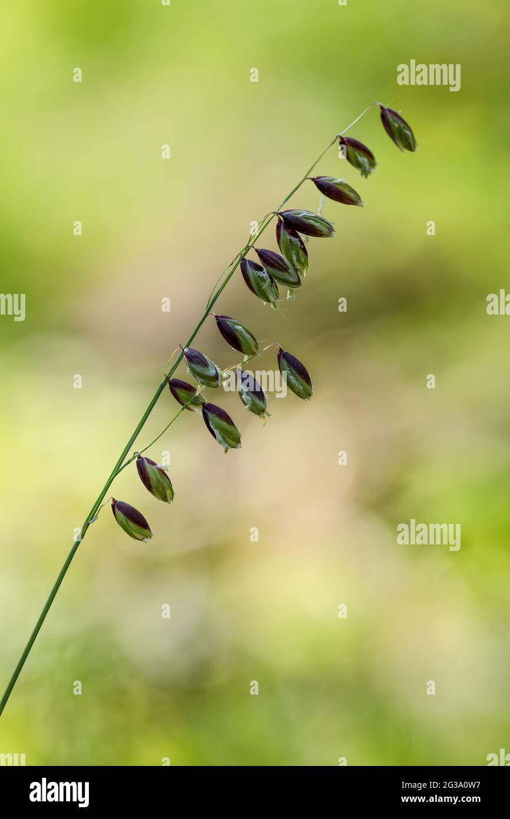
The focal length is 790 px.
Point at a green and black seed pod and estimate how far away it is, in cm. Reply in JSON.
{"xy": [292, 247], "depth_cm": 10.4}
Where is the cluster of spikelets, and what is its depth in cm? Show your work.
Location: (242, 336)
Edge pixels: (131, 535), (390, 109)
Span in the image = √((390 - 131)² + (535 - 109)²) = 499 px
Physical span ≈ 6.6 cm
Depth = focal length × physical span / span in the image = 790 × 6.6 / 499 = 10.4 cm
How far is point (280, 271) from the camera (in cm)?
10.3
